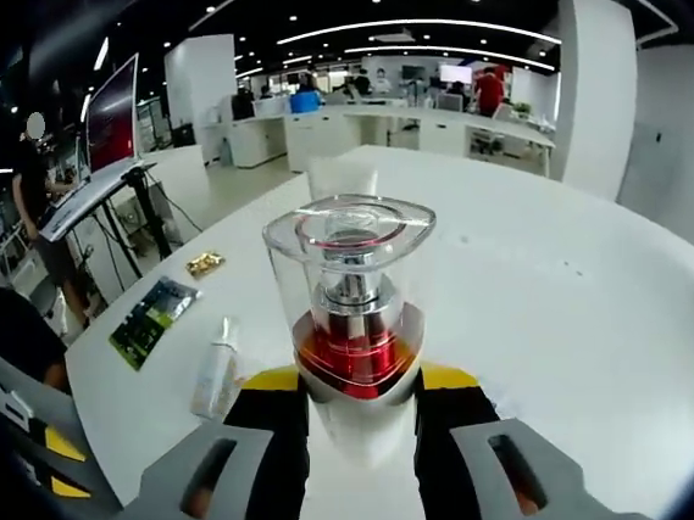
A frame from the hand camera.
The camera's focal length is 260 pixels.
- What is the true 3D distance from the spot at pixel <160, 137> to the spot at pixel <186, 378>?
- About 5.69 meters
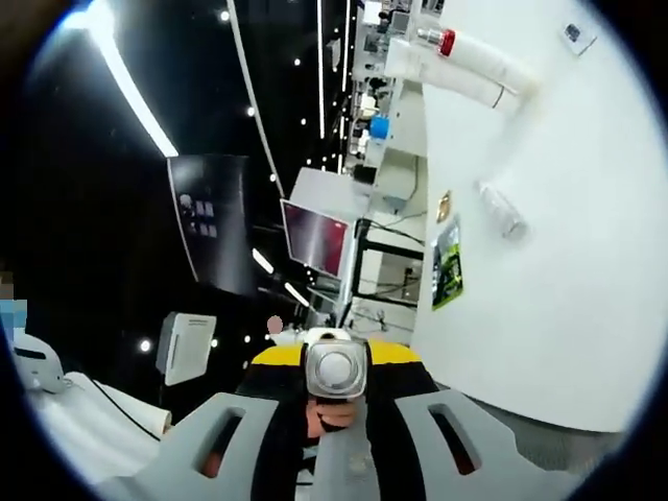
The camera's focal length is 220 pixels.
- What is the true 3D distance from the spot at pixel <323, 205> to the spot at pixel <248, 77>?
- About 3.06 meters
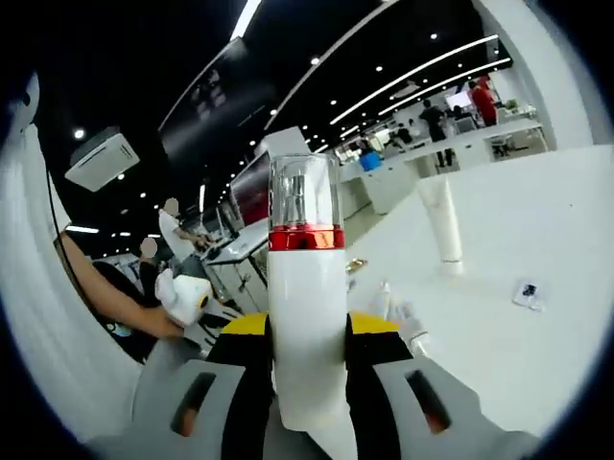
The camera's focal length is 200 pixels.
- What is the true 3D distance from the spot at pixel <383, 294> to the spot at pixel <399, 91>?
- About 5.88 meters
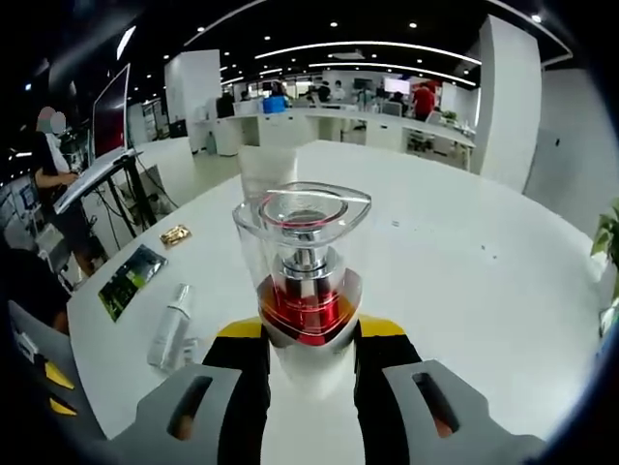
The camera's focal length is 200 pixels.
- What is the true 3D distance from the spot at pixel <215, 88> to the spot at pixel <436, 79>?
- About 5.56 meters
